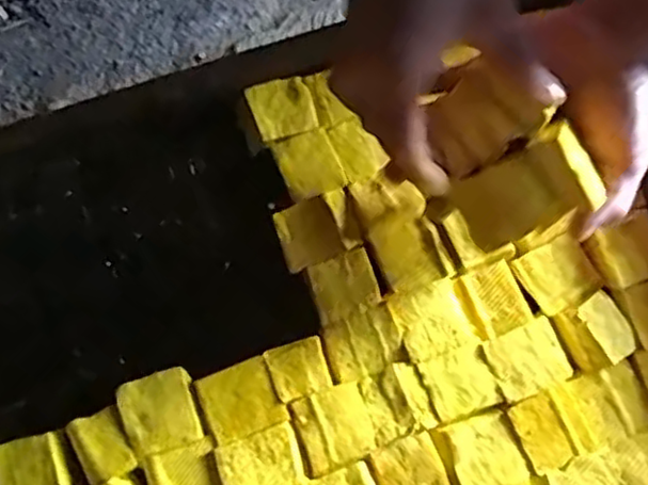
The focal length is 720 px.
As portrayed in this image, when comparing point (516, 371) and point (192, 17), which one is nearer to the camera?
point (516, 371)

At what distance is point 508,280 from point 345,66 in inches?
7.19

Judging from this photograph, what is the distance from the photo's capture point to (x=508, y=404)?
447 mm

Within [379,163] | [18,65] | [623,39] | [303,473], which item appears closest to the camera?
[623,39]

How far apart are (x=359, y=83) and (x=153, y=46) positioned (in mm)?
807

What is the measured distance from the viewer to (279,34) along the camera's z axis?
1110 millimetres

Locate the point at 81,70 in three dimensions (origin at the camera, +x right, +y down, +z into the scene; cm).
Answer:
(-37.2, -26.3, 110.3)

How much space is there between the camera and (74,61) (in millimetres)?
1110

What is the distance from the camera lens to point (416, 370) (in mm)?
451

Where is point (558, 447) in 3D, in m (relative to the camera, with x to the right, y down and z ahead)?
(0.144, 0.126, 0.439)

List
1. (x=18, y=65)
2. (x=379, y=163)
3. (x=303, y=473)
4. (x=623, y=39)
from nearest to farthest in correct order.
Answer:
(x=623, y=39) → (x=303, y=473) → (x=379, y=163) → (x=18, y=65)

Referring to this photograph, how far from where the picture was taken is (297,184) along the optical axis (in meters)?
0.491

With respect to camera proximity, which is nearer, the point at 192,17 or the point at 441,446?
the point at 441,446

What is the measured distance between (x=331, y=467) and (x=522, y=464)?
11.6 cm

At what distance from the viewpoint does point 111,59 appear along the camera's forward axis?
110.9cm

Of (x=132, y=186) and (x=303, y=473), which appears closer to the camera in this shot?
(x=303, y=473)

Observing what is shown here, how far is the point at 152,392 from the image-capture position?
17.28 inches

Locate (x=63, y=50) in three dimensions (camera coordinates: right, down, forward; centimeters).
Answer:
(-40.4, -29.7, 111.3)

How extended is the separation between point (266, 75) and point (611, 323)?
0.283m

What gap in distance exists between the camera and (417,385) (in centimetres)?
44.9

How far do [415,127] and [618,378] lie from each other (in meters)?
0.224

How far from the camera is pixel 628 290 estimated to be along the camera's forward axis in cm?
46.8

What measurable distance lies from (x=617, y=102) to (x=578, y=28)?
45 mm
